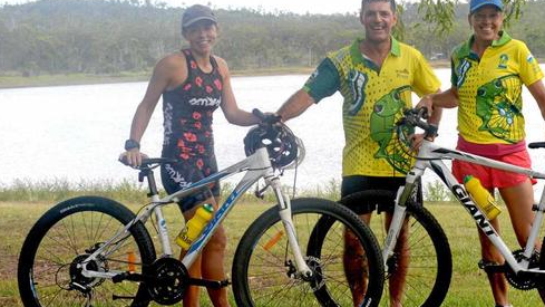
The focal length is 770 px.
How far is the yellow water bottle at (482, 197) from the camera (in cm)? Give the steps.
Endpoints: (466, 176), (497, 217)
Real span ≈ 27.7 cm
Apparent span = sqrt((497 - 466)^2 + (217 - 176)^2) = 51 px
Distance from the camera = focal length * real span / apparent span = 770 * 27.7 / 51 = 418.2 cm
